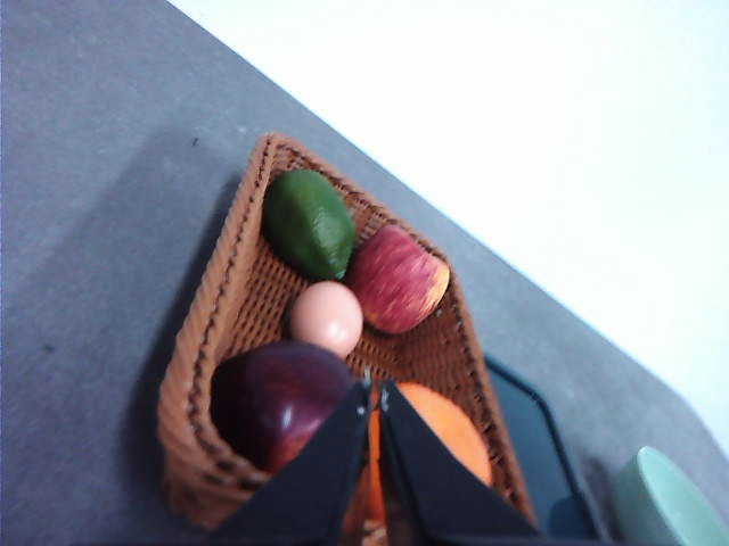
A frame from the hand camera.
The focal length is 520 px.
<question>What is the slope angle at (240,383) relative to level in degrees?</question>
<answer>57°</answer>
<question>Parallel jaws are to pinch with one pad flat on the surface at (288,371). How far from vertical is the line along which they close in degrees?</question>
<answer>23°</answer>
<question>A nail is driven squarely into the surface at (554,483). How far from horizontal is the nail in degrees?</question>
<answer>88°</answer>
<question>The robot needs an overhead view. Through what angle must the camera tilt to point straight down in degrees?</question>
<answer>65°</answer>
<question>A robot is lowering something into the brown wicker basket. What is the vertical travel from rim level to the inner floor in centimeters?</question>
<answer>5.6 cm</answer>
